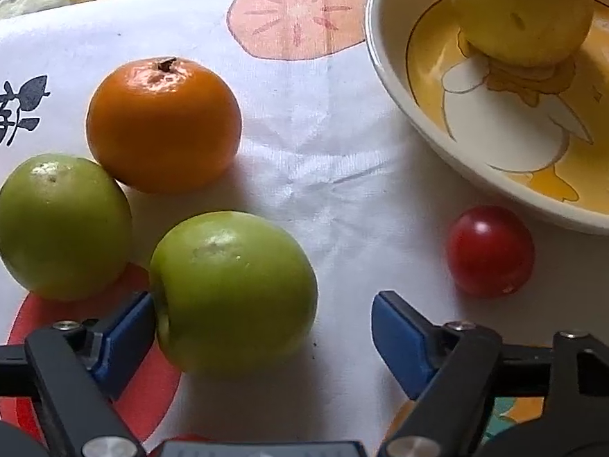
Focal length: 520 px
Prompt: Towing the green apple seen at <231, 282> and the mandarin seen at <161, 119> away from the lens together, is the mandarin seen at <161, 119> the trailing one?
Response: no

Prompt: Which side of the photo is the bowl seen at <597, 148> on, left or right?
Response: right

Prompt: If fog creeps into the image from the bottom edge, which of the green apple or the mandarin seen at <161, 119> is swallowed first?
Response: the green apple

